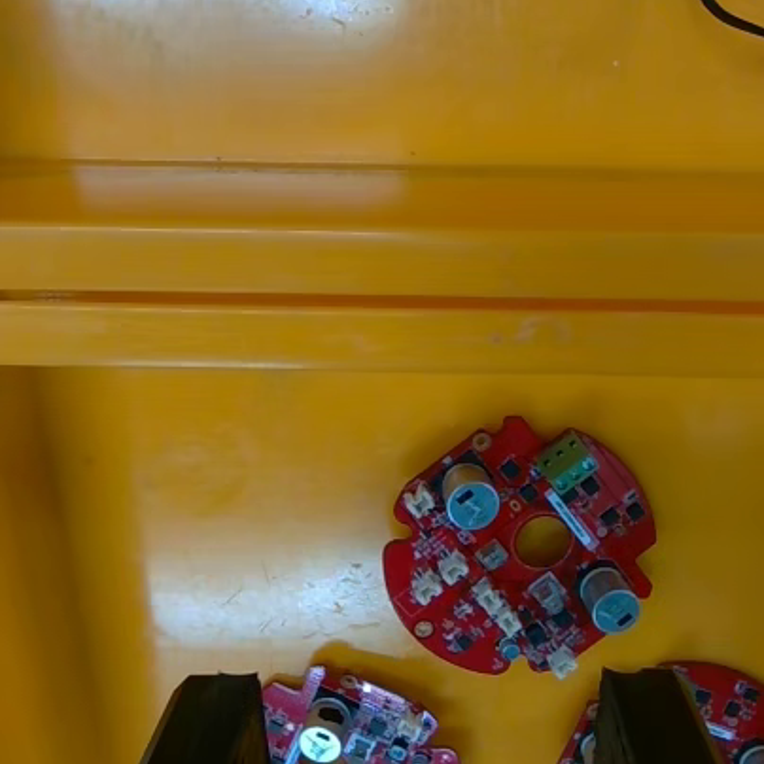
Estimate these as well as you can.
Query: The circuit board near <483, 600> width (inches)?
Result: Approximately 3.6 in.
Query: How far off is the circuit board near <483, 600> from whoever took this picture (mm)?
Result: Estimated at 247 mm.
